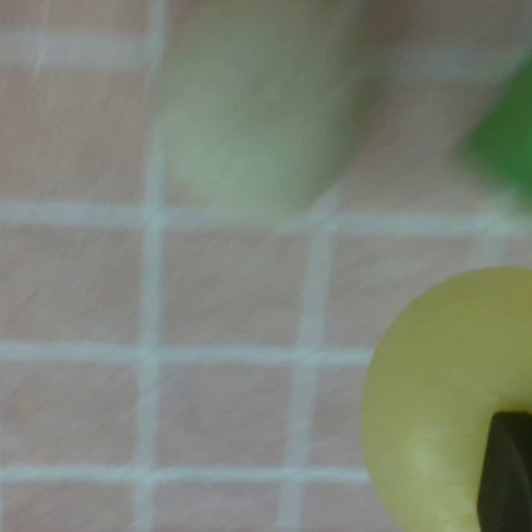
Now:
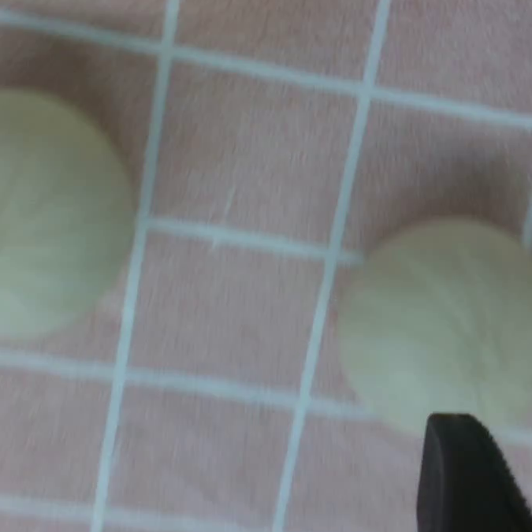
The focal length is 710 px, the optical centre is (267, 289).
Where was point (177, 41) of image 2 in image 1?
out of view
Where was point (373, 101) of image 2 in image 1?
out of view
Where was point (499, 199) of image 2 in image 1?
out of view
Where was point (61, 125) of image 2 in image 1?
out of view
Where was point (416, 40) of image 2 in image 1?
out of view
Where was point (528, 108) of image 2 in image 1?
out of view
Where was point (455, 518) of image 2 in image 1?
on the gripper
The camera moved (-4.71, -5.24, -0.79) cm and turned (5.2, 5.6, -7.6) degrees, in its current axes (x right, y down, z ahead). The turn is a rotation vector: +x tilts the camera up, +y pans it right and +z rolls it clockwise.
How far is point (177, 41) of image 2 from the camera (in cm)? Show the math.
In image 1: out of view, so can't triangulate
Depth ≈ 16.2 cm
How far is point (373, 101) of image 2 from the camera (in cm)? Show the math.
In image 1: out of view, so can't triangulate
Depth ≈ 17.0 cm
